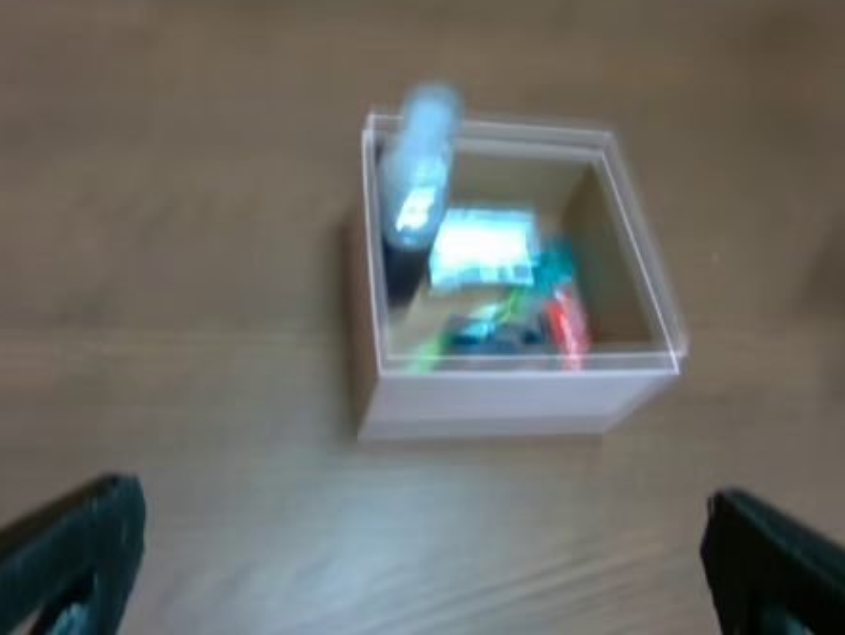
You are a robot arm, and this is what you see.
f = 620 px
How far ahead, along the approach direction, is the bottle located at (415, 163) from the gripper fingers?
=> Roughly 29.3 cm.
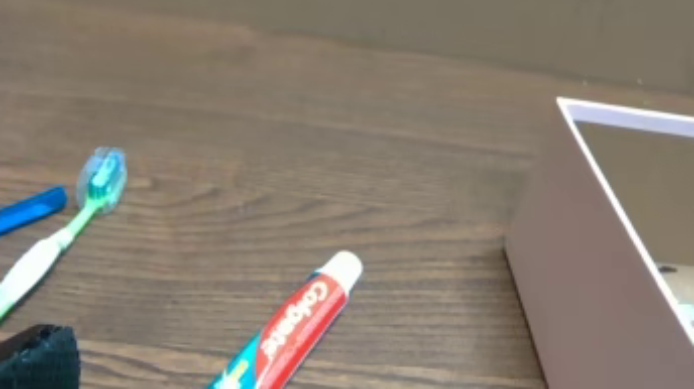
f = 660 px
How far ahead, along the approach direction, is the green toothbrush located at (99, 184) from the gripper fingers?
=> Roughly 22.9 cm.
